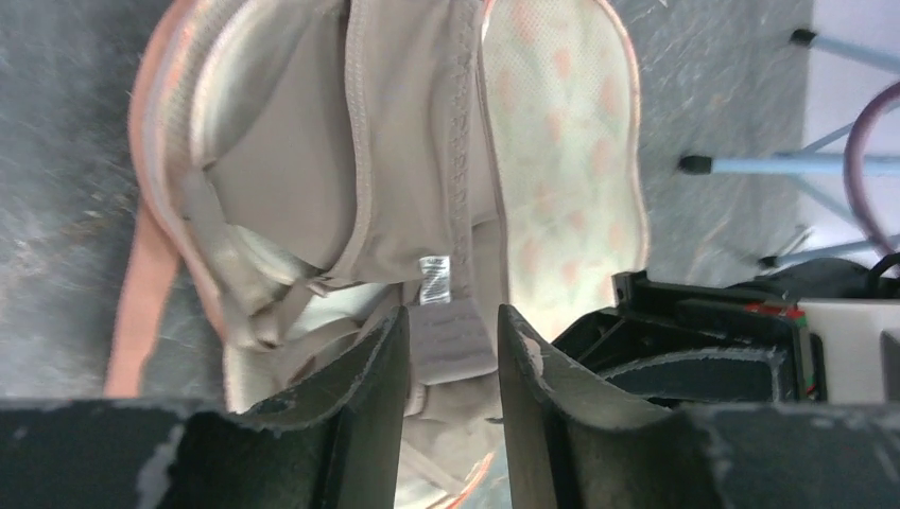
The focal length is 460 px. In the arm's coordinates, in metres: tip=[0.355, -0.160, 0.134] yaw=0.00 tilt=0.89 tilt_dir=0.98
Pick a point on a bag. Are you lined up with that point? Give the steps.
Bag: pixel (385, 147)
Spot straight below the gripper: (361, 273)
Error right in the picture ≈ 0.007 m
Error up in the picture ≈ 0.055 m
Picture right, in the arm's axes = (cos(yaw), sin(yaw)) = (cos(0.00), sin(0.00)) = (1.000, 0.000)
Picture up, in the arm's axes = (-sin(yaw), cos(yaw)) = (0.000, 1.000)
Move = error right × picture right + error up × picture up = 0.007 × (1.000, 0.000) + 0.055 × (0.000, 1.000) = (0.007, 0.055) m
New position = tip + move = (0.355, -0.160) + (0.007, 0.055) = (0.362, -0.105) m
Distance to move = √(0.007² + 0.055²) = 0.055 m
Lined up (within 0.02 m)? 0.055 ≥ 0.02, so no
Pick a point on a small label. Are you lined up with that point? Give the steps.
Small label: pixel (435, 264)
Spot straight below the gripper: (361, 273)
Error right in the picture ≈ 0.041 m
Error up in the picture ≈ -0.001 m
Picture right, in the arm's axes = (cos(yaw), sin(yaw)) = (cos(0.00), sin(0.00)) = (1.000, 0.000)
Picture up, in the arm's axes = (-sin(yaw), cos(yaw)) = (0.000, 1.000)
Move = error right × picture right + error up × picture up = 0.041 × (1.000, 0.000) + (-0.001) × (0.000, 1.000) = (0.041, -0.001) m
New position = tip + move = (0.355, -0.160) + (0.041, -0.001) = (0.396, -0.161) m
Distance to move = √(0.041² + (-0.001)²) = 0.041 m
Lined up (within 0.02 m)? 0.041 ≥ 0.02, so no
